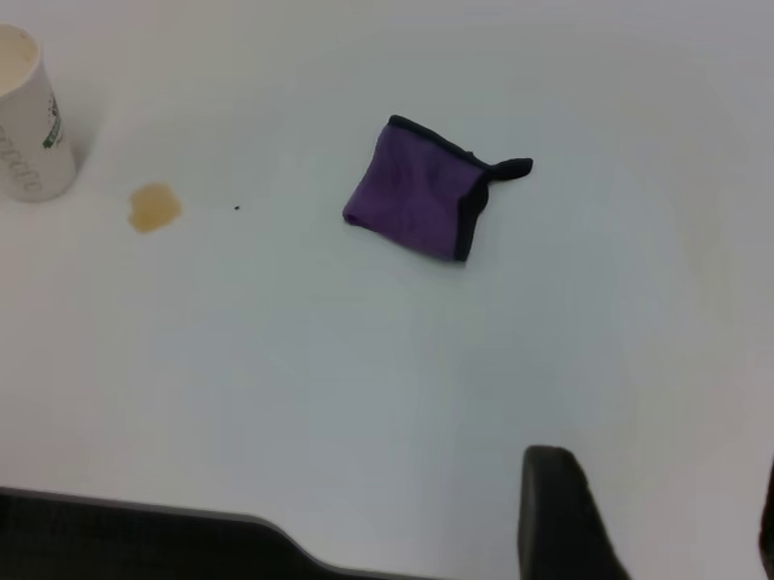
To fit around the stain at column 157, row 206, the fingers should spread 40 mm.
